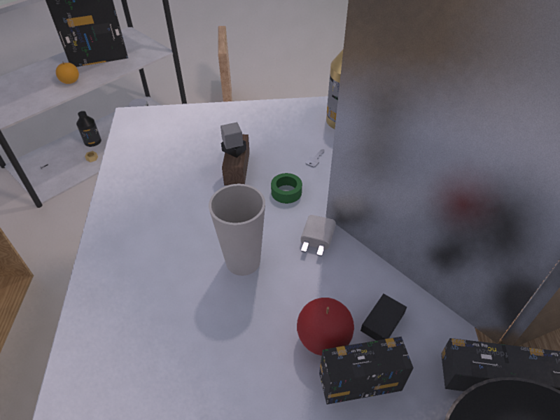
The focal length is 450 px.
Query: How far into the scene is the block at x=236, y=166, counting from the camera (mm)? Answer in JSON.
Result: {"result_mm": 687}
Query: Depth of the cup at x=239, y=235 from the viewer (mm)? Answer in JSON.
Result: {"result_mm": 527}
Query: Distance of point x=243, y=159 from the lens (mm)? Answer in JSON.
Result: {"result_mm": 698}
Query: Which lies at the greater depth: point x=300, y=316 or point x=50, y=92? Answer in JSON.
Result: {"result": "point x=50, y=92"}
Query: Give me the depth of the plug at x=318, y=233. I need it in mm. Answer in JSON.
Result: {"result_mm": 624}
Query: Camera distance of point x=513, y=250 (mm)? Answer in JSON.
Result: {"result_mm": 445}
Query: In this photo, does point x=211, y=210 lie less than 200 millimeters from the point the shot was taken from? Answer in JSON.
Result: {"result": false}
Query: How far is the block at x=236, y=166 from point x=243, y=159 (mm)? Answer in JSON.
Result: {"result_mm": 20}
